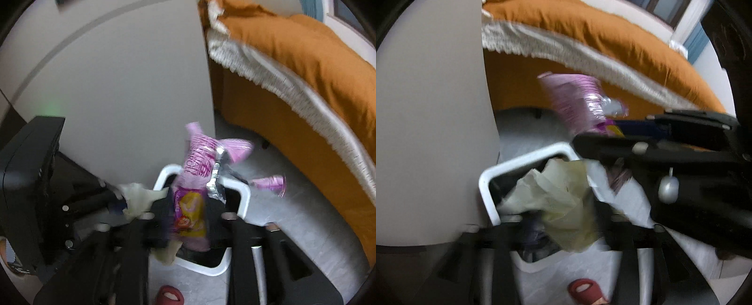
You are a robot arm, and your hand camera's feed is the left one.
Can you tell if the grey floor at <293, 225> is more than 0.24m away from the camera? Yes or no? Yes.
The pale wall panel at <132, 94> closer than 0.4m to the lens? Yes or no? Yes.
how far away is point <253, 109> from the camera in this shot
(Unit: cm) 41.9
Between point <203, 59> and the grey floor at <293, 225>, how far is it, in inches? 25.7
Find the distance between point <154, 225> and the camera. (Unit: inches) 2.9
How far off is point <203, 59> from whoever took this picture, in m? 0.248
